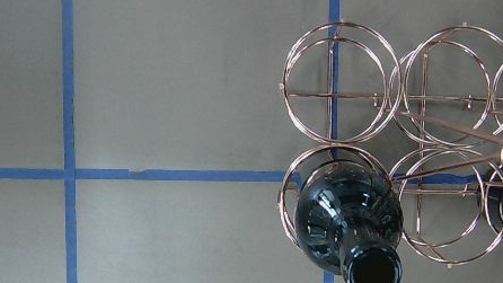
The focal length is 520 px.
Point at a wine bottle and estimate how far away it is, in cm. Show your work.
Position in the image: (349, 215)
Endpoints: (295, 228), (400, 230)
Size in the image = √((400 − 295)² + (230 − 228)²) = 105 px
True size ≈ 6.8 cm
Depth = focal length × true size / size in the image = 520 × 6.8 / 105 = 33.7 cm
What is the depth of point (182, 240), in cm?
49.9
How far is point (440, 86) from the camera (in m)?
0.494
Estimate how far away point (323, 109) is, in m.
0.492
